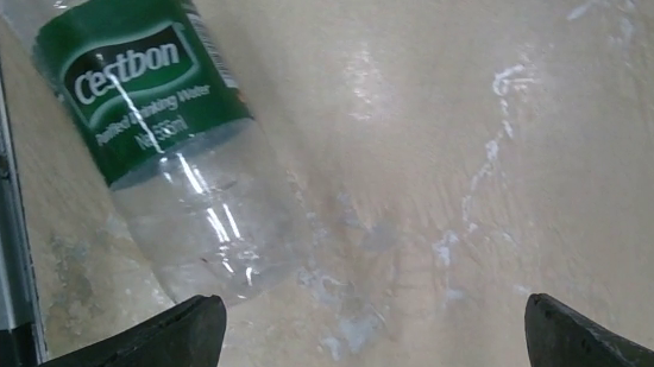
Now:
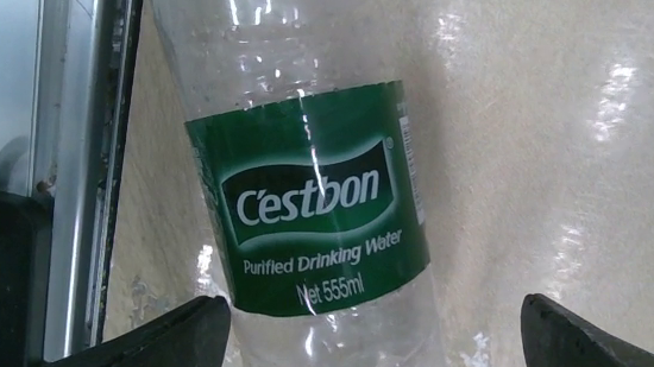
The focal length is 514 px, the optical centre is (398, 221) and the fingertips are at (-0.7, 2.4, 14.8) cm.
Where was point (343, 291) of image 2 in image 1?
[170, 130]
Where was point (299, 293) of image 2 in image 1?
[138, 141]
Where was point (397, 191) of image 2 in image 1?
[197, 60]
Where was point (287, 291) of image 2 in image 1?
[130, 143]
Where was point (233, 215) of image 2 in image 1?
[78, 103]
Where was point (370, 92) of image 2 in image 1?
out of view
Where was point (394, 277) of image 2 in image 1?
[212, 118]
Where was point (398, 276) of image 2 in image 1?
[217, 118]
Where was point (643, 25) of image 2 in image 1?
out of view
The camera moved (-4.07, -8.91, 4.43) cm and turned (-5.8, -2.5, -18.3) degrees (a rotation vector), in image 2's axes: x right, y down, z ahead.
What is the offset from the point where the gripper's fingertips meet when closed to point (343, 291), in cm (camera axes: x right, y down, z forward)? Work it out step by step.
Match in image 1: (170, 130)
Lens distortion: small
Without the rotation = (170, 130) rotated by (5.8, 2.5, 18.3) degrees = (238, 13)
Shift in y = 13 - 291 = -278 px
Pixels from centre = 13 - 221 = -208 px
Depth = (focal length * move down - pixels from centre * move ahead) / shift = (514 * (-8.91) - (-208) * 4.43) / (-278) = (-4579.74 - (-921.44)) / (-278) = -3658.3 / (-278) = 13.2 cm
Right of the camera = (x - centre x) * depth / focal length = (343 - 398) * 13.2 / 514 = -1.4 cm
Down from the camera = (y - centre y) * depth / focal length = (291 - 221) * 13.2 / 514 = 1.8 cm
Offset = (right, down, depth) - fingertips = (-1.4, 1.8, 13.2) - (-0.7, 2.4, 14.8) = (-0.7, -0.6, -1.6) cm
If I closed now, would that point be between the fingertips? maybe
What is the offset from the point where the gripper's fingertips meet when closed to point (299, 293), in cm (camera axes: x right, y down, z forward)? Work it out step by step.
Match in image 1: (138, 141)
Lens distortion: small
Without the rotation = (138, 141) rotated by (5.8, 2.5, 18.3) degrees = (205, 14)
Shift in y = 14 - 293 = -279 px
Pixels from centre = 14 - 221 = -207 px
Depth = (focal length * move down - pixels from centre * move ahead) / shift = (514 * (-8.91) - (-207) * 4.43) / (-279) = (-4579.74 - (-917.01)) / (-279) = -3662.73 / (-279) = 13.1 cm
Right of the camera = (x - centre x) * depth / focal length = (299 - 398) * 13.1 / 514 = -2.5 cm
Down from the camera = (y - centre y) * depth / focal length = (293 - 221) * 13.1 / 514 = 1.8 cm
Offset = (right, down, depth) - fingertips = (-2.5, 1.8, 13.1) - (-0.7, 2.4, 14.8) = (-1.8, -0.6, -1.7) cm
If I closed now, would that point be between the fingertips? maybe
